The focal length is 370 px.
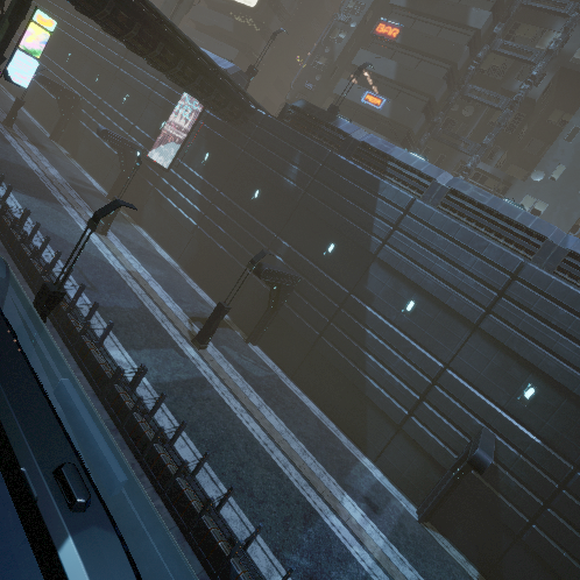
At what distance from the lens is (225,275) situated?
2460 cm

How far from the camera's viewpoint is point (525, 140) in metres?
30.7

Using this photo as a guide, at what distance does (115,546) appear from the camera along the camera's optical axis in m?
3.70

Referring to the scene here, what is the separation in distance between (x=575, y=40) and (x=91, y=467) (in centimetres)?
3907

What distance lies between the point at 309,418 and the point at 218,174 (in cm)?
1712

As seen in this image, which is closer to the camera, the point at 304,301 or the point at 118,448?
the point at 118,448

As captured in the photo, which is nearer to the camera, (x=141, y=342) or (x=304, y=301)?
(x=141, y=342)

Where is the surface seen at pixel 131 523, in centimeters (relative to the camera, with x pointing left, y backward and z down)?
(376, -976, 557)

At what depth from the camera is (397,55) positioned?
30241mm

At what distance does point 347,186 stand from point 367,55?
18970mm

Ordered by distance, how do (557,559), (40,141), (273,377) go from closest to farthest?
(557,559), (273,377), (40,141)

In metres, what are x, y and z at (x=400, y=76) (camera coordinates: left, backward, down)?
(-9.34, -29.58, -18.09)

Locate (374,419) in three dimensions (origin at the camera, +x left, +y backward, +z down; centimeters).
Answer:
(-427, -1869, 637)

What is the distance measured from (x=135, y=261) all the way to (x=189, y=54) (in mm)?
11997

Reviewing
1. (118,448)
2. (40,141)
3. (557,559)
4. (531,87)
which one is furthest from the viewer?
(40,141)

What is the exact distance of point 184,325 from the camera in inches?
780

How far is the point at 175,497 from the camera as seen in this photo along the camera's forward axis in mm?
10525

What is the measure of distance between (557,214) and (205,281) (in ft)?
84.0

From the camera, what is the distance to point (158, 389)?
14.5 meters

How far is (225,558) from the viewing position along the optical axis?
9.53 m

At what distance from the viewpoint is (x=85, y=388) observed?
12586 millimetres

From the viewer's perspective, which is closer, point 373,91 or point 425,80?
point 425,80

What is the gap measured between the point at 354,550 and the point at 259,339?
11611mm
